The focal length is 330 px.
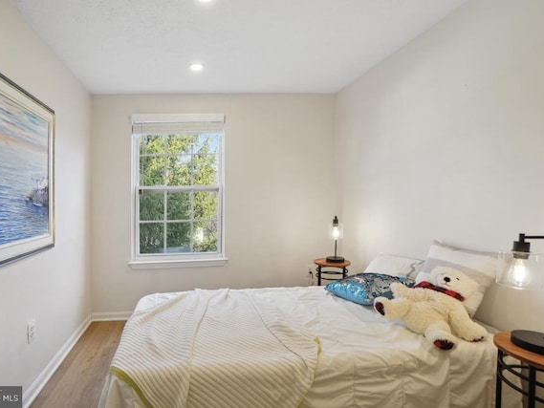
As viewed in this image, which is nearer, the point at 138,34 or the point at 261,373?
the point at 261,373

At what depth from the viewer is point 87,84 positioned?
3254 mm

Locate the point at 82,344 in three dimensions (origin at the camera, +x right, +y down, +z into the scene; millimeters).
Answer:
(-1726, 1281, 2974)

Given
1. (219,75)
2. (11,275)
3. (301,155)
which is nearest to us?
(11,275)

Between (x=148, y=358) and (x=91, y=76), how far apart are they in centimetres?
270

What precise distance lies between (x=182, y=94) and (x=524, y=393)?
3637 mm

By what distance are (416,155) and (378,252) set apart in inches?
38.0

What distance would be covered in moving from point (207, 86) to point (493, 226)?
2.80 meters

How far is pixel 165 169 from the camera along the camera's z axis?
3773 millimetres

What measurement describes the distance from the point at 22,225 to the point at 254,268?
2297 mm

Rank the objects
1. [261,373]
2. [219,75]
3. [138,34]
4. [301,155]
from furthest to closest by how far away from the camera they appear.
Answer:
[301,155] → [219,75] → [138,34] → [261,373]

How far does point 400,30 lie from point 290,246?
2.35 metres

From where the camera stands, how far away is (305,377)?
151 cm

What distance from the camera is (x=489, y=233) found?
1964 millimetres

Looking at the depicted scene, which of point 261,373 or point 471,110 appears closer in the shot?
point 261,373

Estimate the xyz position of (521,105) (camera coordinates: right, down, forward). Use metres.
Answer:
(1.30, -0.51, 1.77)

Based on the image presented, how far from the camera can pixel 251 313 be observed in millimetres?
2136

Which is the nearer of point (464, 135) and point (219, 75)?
point (464, 135)

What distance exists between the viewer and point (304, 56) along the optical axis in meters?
2.80

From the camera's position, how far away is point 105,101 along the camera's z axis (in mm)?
3561

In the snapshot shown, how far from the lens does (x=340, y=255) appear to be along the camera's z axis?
3778 millimetres

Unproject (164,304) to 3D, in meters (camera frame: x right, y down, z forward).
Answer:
(-0.73, 0.68, 2.23)

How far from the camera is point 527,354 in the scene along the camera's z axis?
136 centimetres
